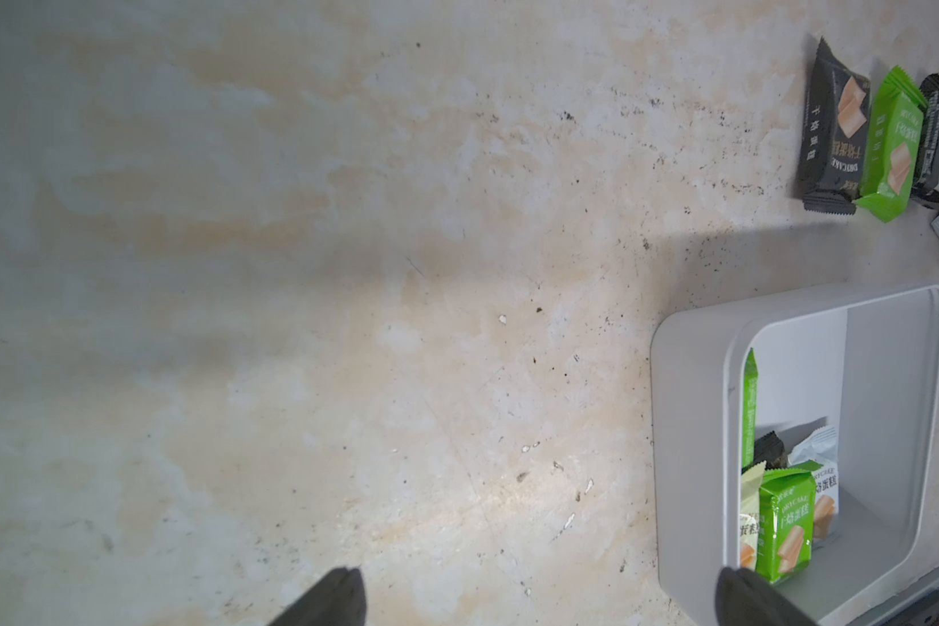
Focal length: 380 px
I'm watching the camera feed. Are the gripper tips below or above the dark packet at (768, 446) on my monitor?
below
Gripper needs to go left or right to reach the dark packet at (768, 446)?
right
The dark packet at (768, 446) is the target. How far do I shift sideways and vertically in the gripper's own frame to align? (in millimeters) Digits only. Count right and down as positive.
166, 82
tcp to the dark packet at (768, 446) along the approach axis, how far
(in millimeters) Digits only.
140
